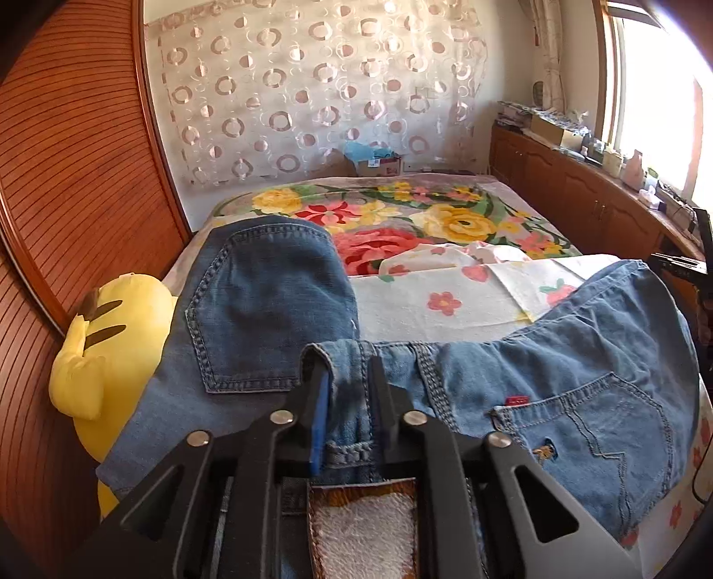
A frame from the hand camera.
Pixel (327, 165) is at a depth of 164.5 centimetres.
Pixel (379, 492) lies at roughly 9.7 centimetres from the camera.
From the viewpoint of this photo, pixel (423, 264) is 56.8 centimetres away.
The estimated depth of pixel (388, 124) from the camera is 151.3 centimetres.
